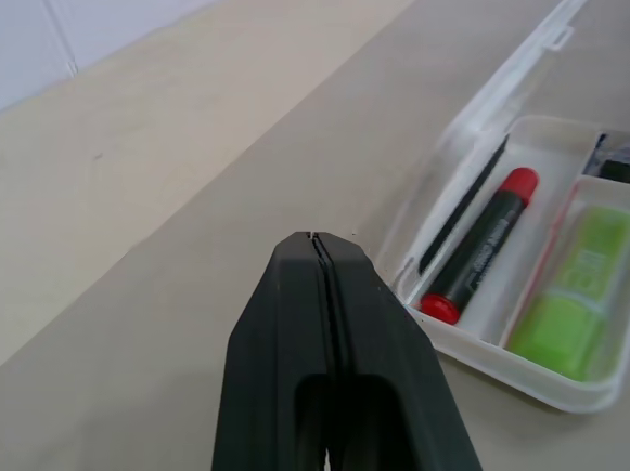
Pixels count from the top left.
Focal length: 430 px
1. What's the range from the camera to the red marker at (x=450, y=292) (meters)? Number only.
0.183
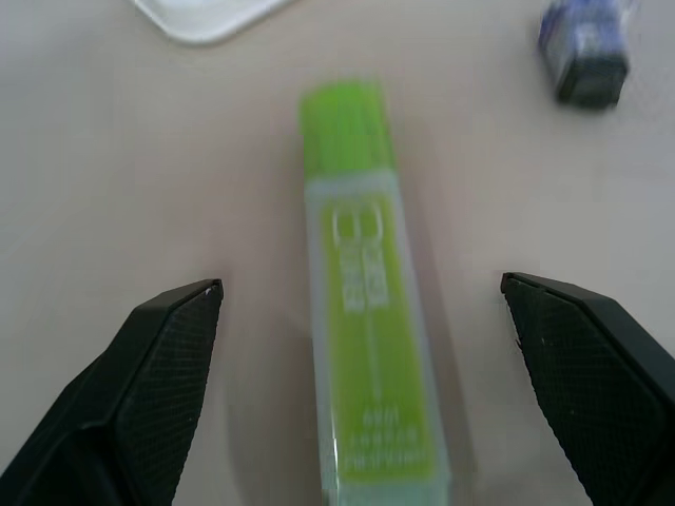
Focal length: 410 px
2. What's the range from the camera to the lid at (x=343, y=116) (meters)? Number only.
0.110
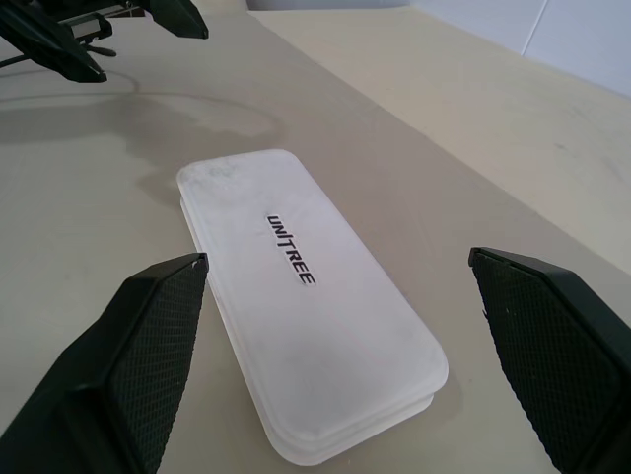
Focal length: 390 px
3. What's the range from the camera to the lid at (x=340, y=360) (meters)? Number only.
0.174
